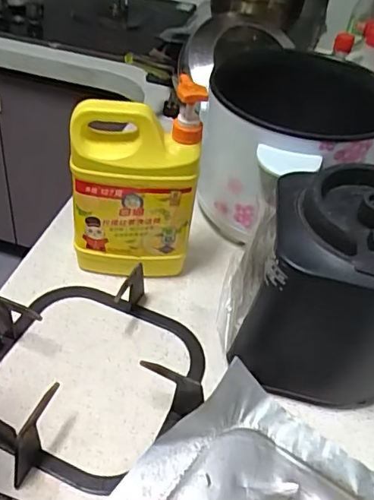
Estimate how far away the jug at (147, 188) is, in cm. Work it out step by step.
Edge pixels: (182, 74), (180, 272)
Physical size ≈ 23.6 cm
Apparent size = sqrt((182 - 180)^2 + (272 - 74)^2) = 198 px
Focal length ≈ 520 px
Depth = focal length * physical size / apparent size = 520 * 23.6 / 198 = 62.0 cm
